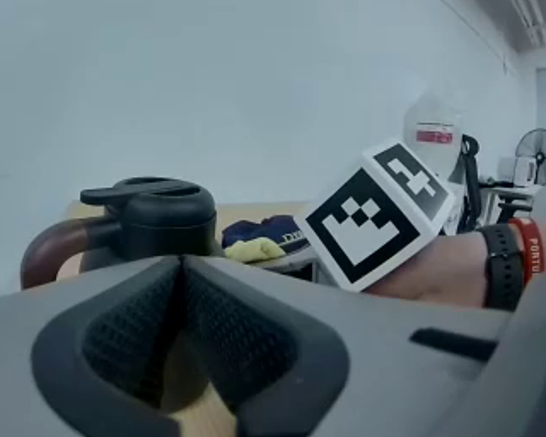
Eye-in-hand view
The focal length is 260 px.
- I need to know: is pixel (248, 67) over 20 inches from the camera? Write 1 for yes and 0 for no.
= 1
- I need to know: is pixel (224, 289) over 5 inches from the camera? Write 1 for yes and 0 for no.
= 0
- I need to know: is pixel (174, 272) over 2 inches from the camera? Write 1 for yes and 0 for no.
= 1
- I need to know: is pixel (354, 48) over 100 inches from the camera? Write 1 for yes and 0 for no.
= 0
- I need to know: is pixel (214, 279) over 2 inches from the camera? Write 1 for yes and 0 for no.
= 1
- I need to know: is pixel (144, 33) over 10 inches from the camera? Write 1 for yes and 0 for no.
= 1
